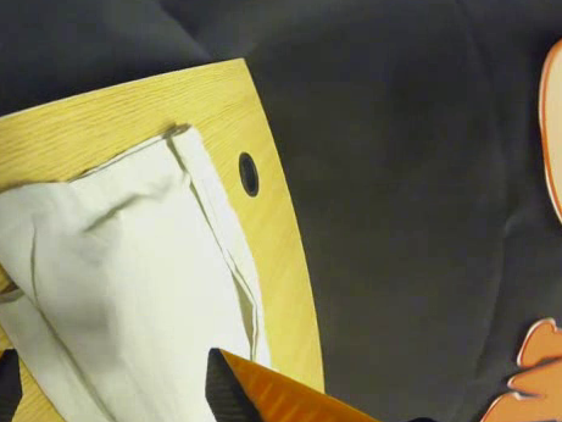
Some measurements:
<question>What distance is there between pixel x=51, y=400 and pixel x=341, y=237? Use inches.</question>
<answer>20.4 inches.</answer>
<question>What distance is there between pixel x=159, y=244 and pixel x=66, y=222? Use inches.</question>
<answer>3.1 inches.</answer>
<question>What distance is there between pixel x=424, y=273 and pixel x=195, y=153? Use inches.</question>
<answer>17.8 inches.</answer>
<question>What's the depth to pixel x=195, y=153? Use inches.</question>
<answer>12.3 inches.</answer>
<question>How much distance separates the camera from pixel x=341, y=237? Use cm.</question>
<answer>62.5 centimetres.</answer>
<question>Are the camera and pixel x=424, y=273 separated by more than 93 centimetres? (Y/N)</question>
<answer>N.</answer>
